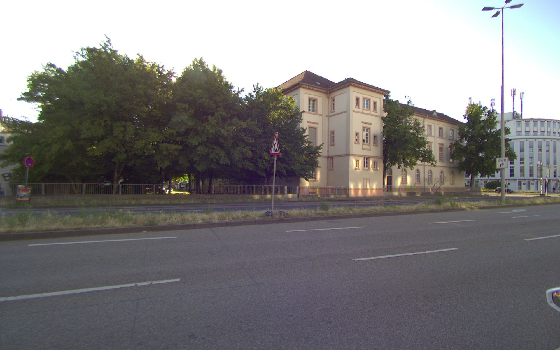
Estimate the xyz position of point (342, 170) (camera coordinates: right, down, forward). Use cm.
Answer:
(706, -75, 3378)

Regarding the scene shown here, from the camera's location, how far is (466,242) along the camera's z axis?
7074 mm

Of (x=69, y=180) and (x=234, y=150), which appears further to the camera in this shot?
(x=69, y=180)

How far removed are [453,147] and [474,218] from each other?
43.8m

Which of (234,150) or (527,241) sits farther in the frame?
(234,150)

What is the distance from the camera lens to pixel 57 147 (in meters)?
19.1

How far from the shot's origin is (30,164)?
17.8m

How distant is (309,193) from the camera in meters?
30.4

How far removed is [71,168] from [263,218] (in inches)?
764

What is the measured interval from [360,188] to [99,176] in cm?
2856

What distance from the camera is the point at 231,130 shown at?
901 inches

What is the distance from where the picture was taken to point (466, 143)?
48129 millimetres

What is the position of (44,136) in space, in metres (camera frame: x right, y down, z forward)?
(-16.54, -2.73, 19.96)

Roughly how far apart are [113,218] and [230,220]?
337 centimetres

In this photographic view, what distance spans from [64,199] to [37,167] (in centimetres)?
638

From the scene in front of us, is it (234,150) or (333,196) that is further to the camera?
(333,196)

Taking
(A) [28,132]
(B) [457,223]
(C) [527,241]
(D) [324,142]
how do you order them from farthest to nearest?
(D) [324,142]
(A) [28,132]
(B) [457,223]
(C) [527,241]

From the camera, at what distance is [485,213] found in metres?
13.6

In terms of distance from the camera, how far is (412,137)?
3266cm

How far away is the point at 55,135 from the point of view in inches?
768

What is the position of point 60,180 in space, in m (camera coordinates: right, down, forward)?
(-18.86, 0.32, 24.47)

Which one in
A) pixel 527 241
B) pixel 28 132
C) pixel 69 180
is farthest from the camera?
pixel 69 180

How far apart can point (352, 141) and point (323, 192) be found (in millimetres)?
7151
